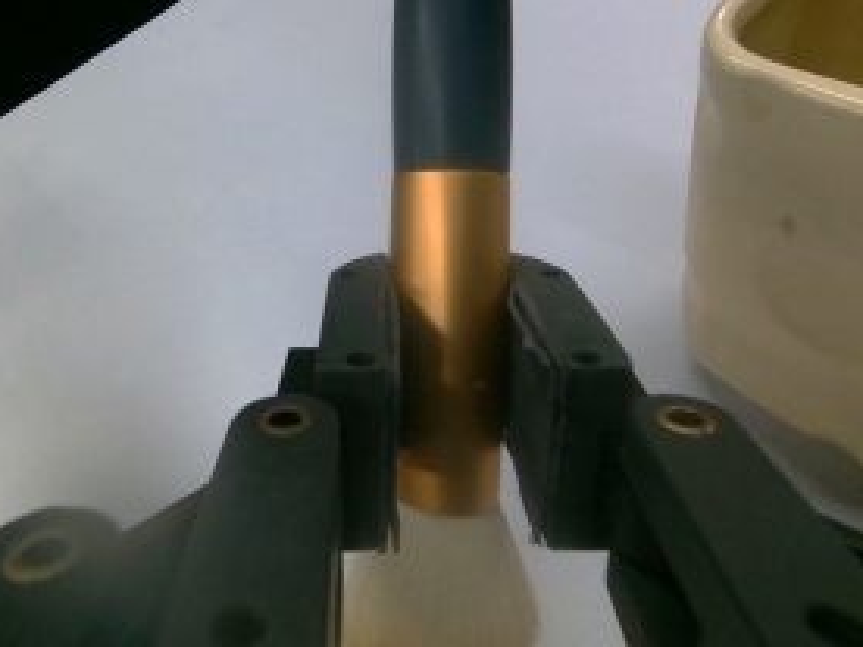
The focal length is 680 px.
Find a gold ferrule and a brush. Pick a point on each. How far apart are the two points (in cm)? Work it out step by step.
Gold ferrule: at (451, 201), depth ≈ 7.8 cm
Brush: at (454, 60), depth ≈ 7.8 cm
Difference across the image ≈ 1.6 cm
Depth difference = 7.8 - 7.8 = 0.0 cm
Straight-line distance = √(difference across the image² + depth difference²) = √(1.6² + 0.0²) = 1.6 cm
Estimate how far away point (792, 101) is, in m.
0.12
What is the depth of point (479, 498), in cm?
8.4
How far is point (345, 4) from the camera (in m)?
0.41
